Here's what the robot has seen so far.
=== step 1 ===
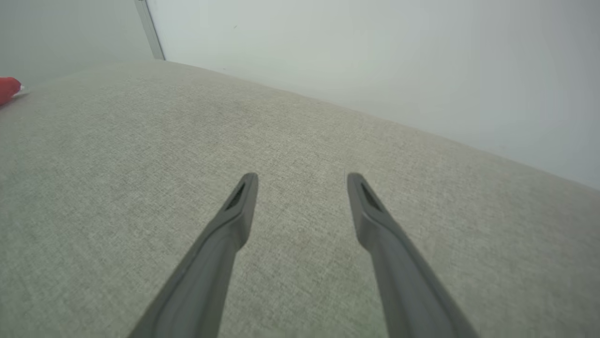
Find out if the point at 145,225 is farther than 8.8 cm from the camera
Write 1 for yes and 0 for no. 1
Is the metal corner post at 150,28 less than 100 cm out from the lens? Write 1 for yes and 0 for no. 1
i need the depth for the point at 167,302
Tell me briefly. About 5.6 cm.
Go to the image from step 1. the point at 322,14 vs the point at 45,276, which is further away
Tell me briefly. The point at 322,14 is deeper.
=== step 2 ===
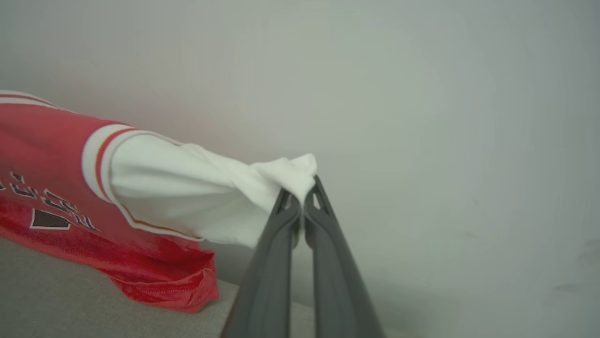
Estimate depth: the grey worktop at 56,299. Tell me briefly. It's roughly 20.2 cm from the lens.
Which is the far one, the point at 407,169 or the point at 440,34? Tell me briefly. The point at 407,169, by depth.
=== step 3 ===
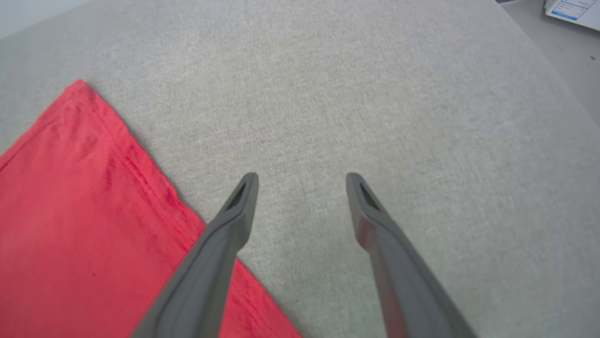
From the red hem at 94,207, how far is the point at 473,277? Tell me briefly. Close to 26.4 cm.
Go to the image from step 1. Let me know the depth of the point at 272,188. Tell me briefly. Its depth is about 17.7 cm.
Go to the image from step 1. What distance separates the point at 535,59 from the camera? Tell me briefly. The camera is 29.3 cm from the point at 535,59.
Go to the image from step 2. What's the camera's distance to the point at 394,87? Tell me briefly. Roughly 22.9 cm from the viewpoint.
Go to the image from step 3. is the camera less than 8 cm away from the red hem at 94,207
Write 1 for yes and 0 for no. 0
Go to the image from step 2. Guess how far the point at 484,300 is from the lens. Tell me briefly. It's about 39.4 cm away.
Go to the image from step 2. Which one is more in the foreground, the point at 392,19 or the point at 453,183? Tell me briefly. Should be the point at 392,19.
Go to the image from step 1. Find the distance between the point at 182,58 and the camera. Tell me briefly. Around 69.3 cm.
